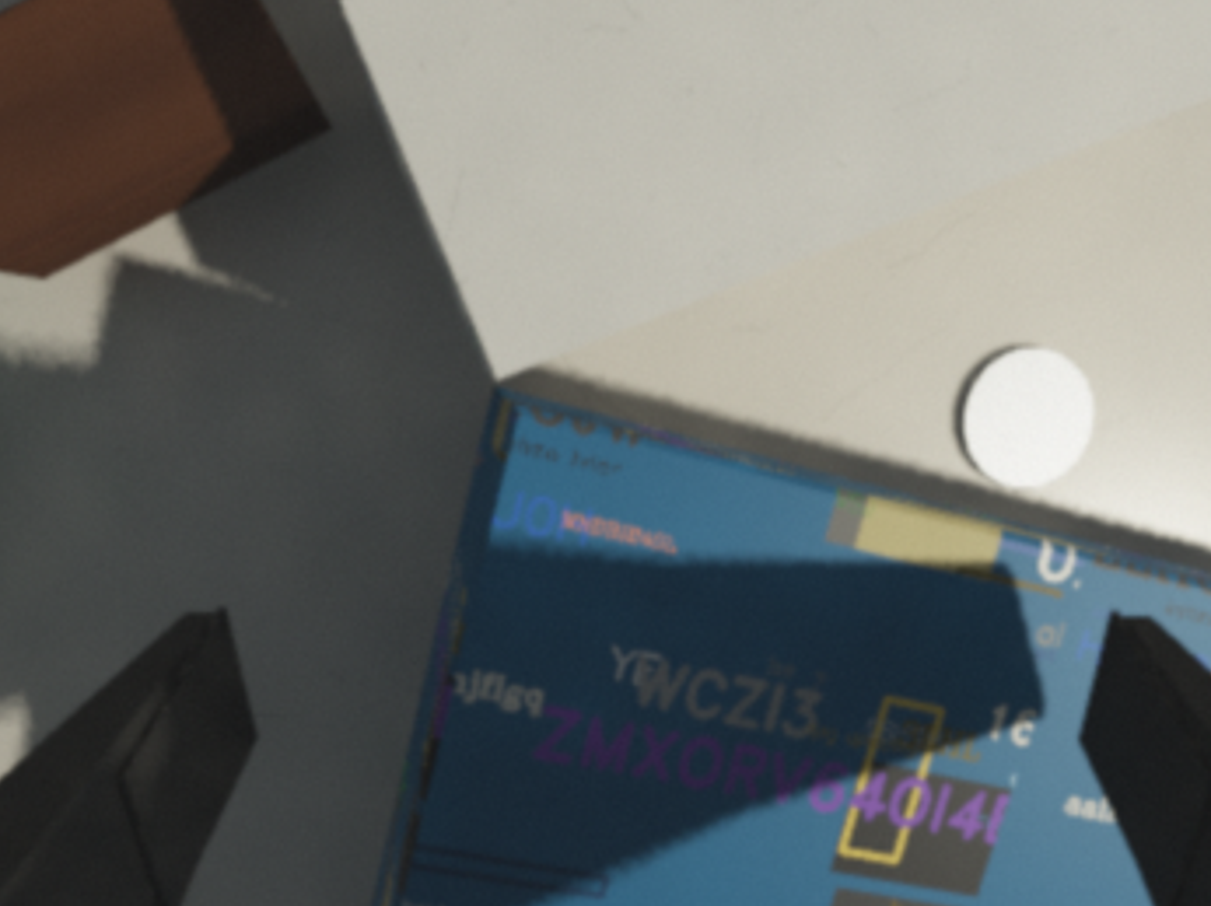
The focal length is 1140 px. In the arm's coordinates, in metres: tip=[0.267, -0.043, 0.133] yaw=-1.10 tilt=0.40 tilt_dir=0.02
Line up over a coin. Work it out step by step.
Coin: at (1027, 418)
Going straight down, the gripper lands at: (602, 576)
Gap right in the picture ≈ 0.069 m
Gap up in the picture ≈ 0.025 m
Picture right, in the arm's axes = (cos(yaw), sin(yaw)) = (cos(-1.10), sin(-1.10)) = (0.454, -0.891)
Picture up, in the arm's axes = (-sin(yaw), cos(yaw)) = (0.891, 0.454)
Move = gap right * picture right + gap up * picture up = 0.069 * (0.454, -0.891) + 0.025 * (0.891, 0.454) = (0.054, -0.050) m
Goal = tip + move = (0.267, -0.043) + (0.054, -0.050) = (0.321, -0.093) m
Distance to move = sqrt(0.054^2 + (-0.050)^2) = 0.074 m
Lined up to begin with (within 0.02 m)? 0.074 >= 0.02, so no
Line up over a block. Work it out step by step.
Block: at (103, 106)
Going straight down, the gripper lands at: (602, 576)
Gap right in the picture ≈ -0.063 m
Gap up in the picture ≈ 0.062 m
Picture right, in the arm's axes = (cos(yaw), sin(yaw)) = (cos(-1.10), sin(-1.10)) = (0.454, -0.891)
Picture up, in the arm's axes = (-sin(yaw), cos(yaw)) = (0.891, 0.454)
Move = gap right * picture right + gap up * picture up = -0.063 * (0.454, -0.891) + 0.062 * (0.891, 0.454) = (0.027, 0.084) m
Goal = tip + move = (0.267, -0.043) + (0.027, 0.084) = (0.294, 0.041) m
Distance to move = sqrt(0.027^2 + 0.084^2) = 0.088 m
Lined up to begin with (within 0.02 m)? 0.088 >= 0.02, so no
